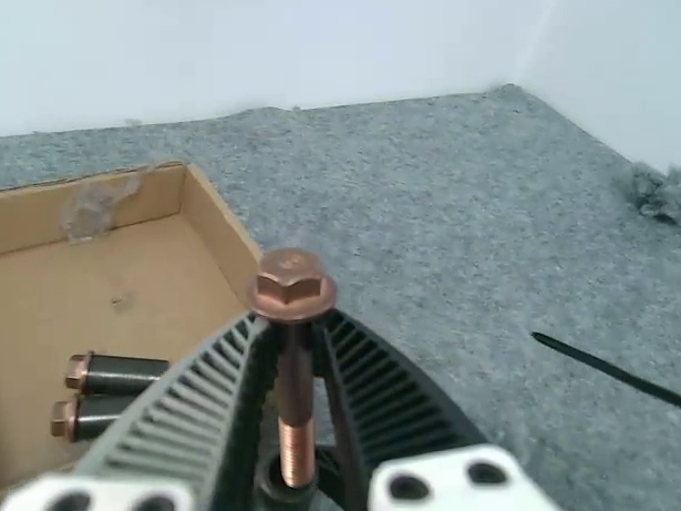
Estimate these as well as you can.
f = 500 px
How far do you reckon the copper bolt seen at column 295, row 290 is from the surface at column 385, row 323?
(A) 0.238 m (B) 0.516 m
(A)
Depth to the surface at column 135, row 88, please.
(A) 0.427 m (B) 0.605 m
(A)
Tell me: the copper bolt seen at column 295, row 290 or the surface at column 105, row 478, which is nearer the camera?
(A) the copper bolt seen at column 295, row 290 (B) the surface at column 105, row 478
(B)
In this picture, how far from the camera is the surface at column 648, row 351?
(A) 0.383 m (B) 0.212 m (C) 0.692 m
(A)
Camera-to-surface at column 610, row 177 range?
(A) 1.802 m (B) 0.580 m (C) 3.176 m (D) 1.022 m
(B)
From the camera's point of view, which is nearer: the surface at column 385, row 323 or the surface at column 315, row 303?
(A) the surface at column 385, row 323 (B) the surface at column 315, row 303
(B)
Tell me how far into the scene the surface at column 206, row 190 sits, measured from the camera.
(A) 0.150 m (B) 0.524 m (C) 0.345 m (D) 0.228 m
(C)
